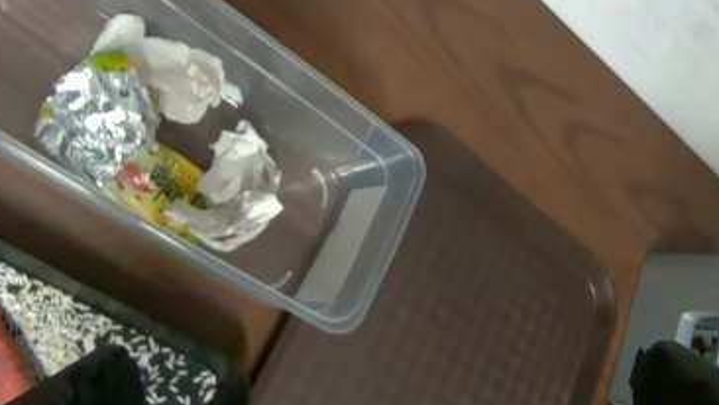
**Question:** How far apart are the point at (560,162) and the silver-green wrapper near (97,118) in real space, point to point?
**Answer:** 43 centimeters

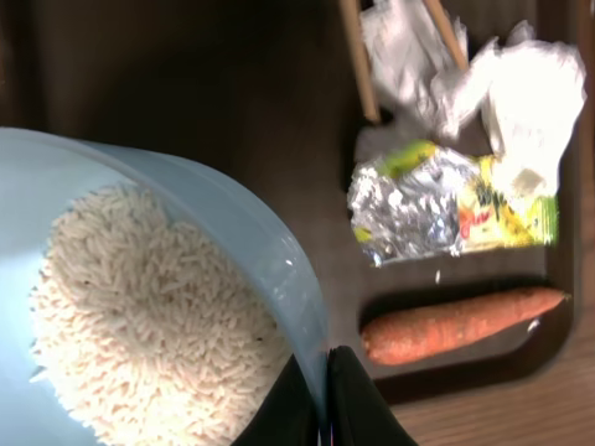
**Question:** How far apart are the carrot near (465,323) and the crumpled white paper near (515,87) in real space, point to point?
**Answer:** 13 centimeters

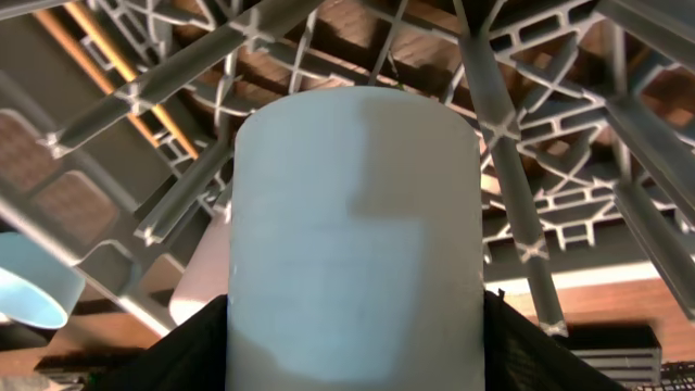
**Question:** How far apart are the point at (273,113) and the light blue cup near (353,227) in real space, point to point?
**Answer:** 3 centimeters

